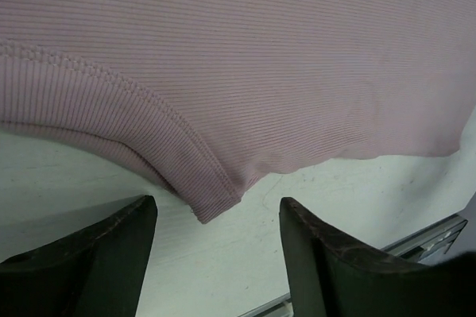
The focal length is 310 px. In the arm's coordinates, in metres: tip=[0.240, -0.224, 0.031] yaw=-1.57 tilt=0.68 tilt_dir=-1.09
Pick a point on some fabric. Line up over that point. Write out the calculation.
Fabric: pixel (209, 82)
Going straight down, the gripper lands at: (201, 189)
Gap right in the image ≈ 0.010 m
Gap up in the image ≈ 0.053 m
Image right, in the arm's axes = (cos(yaw), sin(yaw)) = (cos(-1.57), sin(-1.57)) = (0.001, -1.000)
Image up, in the arm's axes = (-sin(yaw), cos(yaw)) = (1.000, 0.001)
Move = gap right · image right + gap up · image up = 0.010 · (0.001, -1.000) + 0.053 · (1.000, 0.001) = (0.053, -0.010) m
Target = tip + move = (0.240, -0.224) + (0.053, -0.010) = (0.293, -0.234) m
Length of the move = √(0.053² + (-0.010)²) = 0.054 m
Lined up before moving (within 0.02 m)? 0.054 ≥ 0.02, so no
